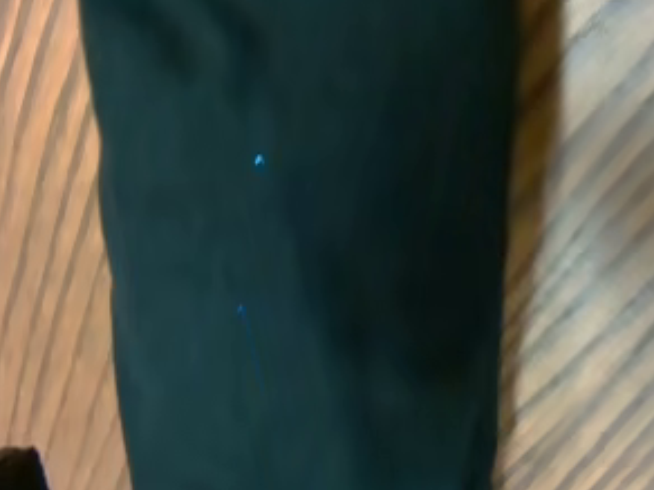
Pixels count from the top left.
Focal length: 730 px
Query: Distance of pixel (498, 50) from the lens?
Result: 14.6 centimetres
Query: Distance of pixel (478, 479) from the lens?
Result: 18.2 centimetres
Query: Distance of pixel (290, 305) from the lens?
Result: 18.3 centimetres
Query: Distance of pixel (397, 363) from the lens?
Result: 17.6 centimetres
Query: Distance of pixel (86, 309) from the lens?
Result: 23.2 centimetres
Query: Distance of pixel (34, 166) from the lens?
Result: 22.3 centimetres
